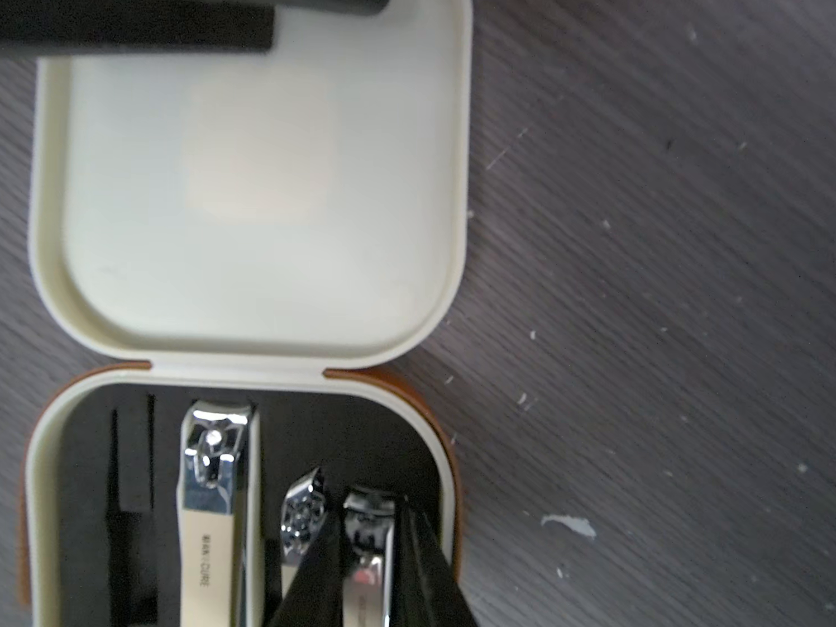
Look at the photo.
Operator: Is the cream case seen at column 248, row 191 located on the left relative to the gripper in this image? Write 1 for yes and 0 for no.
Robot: 1
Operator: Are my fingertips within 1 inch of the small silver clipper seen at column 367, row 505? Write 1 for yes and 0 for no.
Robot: 1
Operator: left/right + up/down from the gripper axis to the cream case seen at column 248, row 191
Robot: 0.037 m left and 0.070 m up
